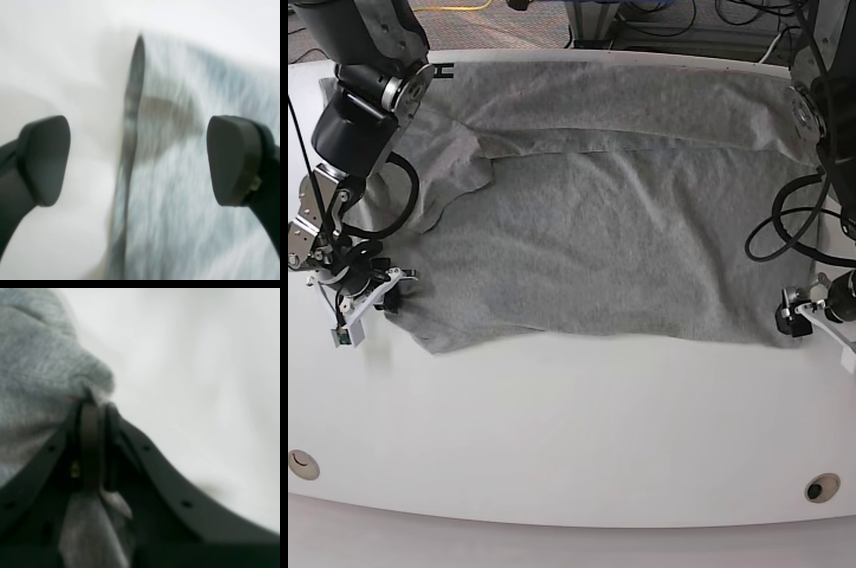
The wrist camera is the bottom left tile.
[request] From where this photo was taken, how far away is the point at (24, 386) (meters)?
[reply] It's 0.11 m away.
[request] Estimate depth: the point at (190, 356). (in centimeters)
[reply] About 13 cm.
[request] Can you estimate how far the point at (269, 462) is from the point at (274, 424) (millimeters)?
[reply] roughly 21 mm
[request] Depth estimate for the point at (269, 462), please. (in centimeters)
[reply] Depth: 13 cm.
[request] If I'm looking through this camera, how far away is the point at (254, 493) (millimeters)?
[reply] I'd say 133 mm.
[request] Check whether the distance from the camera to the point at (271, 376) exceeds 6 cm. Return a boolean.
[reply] true
